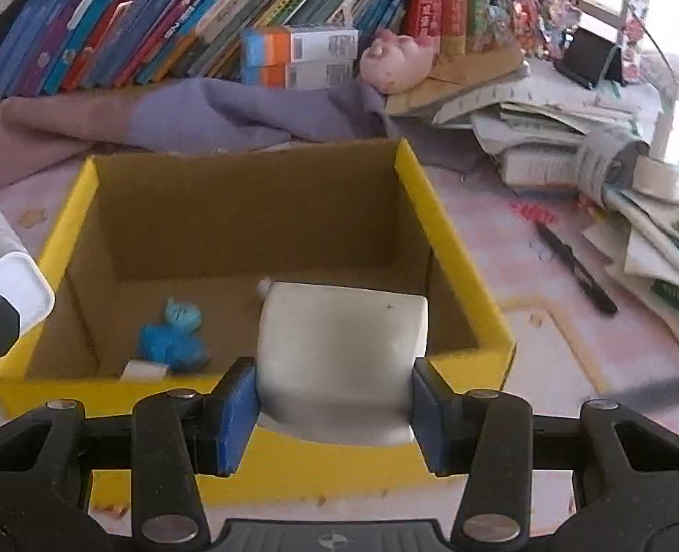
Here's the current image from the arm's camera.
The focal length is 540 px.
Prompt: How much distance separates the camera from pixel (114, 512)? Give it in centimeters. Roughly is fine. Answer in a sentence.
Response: It's roughly 28 centimeters from the lens.

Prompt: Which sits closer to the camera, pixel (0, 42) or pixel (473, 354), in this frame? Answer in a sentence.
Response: That's pixel (473, 354).

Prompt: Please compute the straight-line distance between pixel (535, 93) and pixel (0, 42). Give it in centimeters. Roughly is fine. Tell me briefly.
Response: 75 centimeters

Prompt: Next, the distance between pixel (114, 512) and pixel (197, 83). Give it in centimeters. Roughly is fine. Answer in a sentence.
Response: They're about 50 centimeters apart.

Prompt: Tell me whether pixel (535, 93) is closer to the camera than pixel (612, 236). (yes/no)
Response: No

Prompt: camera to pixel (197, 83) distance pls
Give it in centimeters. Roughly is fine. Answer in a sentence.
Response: I'd estimate 61 centimeters.

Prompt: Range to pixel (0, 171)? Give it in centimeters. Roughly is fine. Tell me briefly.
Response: Approximately 55 centimeters.

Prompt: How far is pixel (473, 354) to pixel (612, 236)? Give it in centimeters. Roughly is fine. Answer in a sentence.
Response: I get 34 centimeters.

